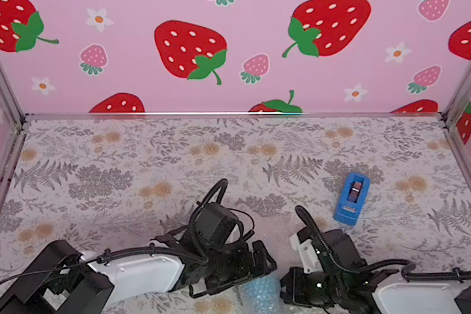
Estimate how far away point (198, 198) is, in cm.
107.3
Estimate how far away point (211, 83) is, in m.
1.202
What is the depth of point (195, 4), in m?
1.024
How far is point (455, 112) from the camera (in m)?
1.245
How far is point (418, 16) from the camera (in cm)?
105.1
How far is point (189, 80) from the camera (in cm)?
119.2
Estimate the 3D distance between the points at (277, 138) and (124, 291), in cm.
72.4
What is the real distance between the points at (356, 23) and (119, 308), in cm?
82.2
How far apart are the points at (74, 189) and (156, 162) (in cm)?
20.8
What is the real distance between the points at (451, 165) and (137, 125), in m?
0.814
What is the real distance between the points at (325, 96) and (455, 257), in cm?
50.4
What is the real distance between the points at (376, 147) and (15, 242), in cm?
90.1
